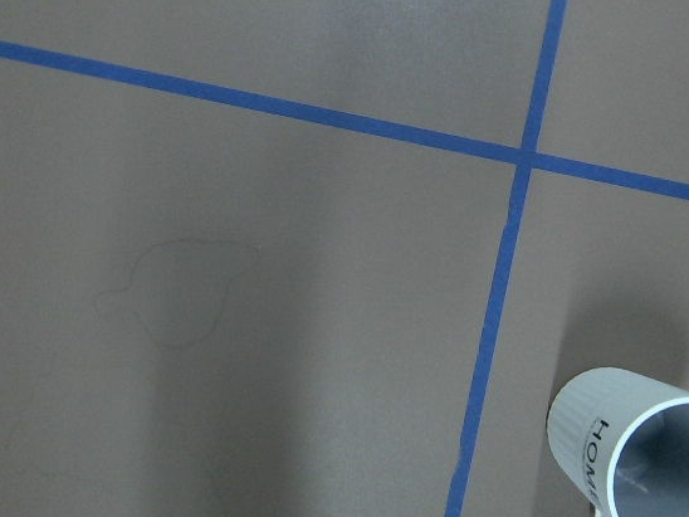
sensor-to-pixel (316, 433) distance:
15 inches
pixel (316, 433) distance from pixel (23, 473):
7 inches
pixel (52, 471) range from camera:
15 inches
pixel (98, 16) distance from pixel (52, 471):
11 inches
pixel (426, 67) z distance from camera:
14 inches
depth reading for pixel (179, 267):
15 inches
